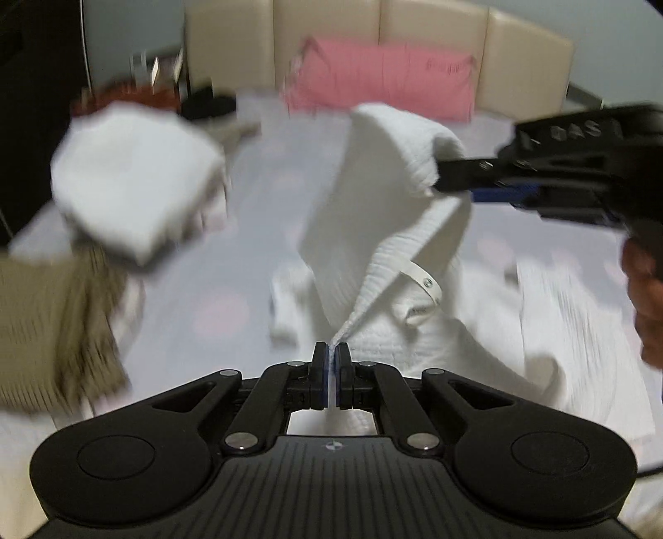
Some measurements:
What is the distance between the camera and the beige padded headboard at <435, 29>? ~96.1 centimetres.
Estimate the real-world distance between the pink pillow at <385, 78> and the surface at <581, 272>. ~95.9 centimetres.
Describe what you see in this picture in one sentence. Two black grippers, one in the foreground and one reaching in from the right, are handling a white cloth item over a bed with other folded fabrics and a pink pillow on it.
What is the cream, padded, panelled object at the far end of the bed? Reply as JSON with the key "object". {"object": "headboard"}
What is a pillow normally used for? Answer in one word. Sleeping
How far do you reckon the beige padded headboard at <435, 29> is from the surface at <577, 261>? ~116.8 centimetres.
